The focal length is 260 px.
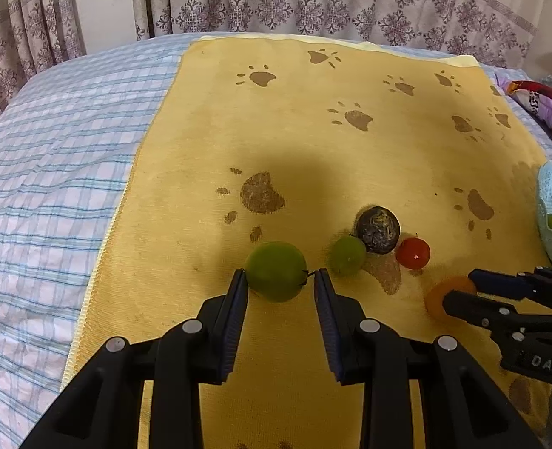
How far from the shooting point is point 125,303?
0.169 metres

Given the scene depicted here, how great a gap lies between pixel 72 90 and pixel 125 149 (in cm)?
26.8

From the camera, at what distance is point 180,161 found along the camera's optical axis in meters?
0.243

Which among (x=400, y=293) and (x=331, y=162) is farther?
(x=331, y=162)

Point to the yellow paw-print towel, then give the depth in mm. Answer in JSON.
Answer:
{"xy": [326, 150], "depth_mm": 265}

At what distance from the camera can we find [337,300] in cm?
9.6

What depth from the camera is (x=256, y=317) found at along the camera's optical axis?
0.175m

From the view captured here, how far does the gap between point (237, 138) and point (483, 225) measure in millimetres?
291

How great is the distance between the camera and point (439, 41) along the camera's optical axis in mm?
656

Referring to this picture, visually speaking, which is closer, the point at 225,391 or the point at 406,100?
the point at 225,391

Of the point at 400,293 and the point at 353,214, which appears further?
the point at 353,214

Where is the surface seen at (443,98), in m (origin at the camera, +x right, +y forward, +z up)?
(0.297, 0.354, 0.218)

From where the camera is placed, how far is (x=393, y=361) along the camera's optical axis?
63 millimetres

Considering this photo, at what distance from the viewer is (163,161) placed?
243mm

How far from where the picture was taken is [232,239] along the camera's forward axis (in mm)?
205

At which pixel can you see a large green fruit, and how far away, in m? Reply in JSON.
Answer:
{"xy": [274, 270], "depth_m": 0.118}

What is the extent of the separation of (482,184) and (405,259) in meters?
0.183

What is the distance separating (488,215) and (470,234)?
0.048 metres

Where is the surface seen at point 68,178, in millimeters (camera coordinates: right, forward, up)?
(-242, 230, 49)
